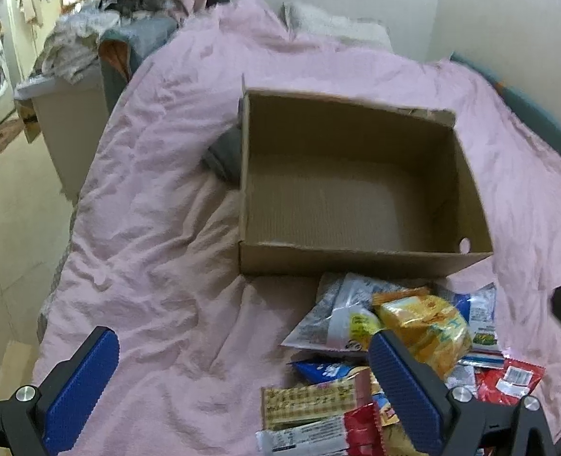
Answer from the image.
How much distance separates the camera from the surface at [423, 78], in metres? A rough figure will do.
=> 0.98 m
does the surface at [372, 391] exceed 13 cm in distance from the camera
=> Yep
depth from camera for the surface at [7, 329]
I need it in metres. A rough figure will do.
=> 0.61 m
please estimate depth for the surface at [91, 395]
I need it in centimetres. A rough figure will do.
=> 7 cm
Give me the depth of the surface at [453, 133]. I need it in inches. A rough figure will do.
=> 13 in
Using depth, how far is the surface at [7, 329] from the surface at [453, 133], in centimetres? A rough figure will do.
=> 124 cm
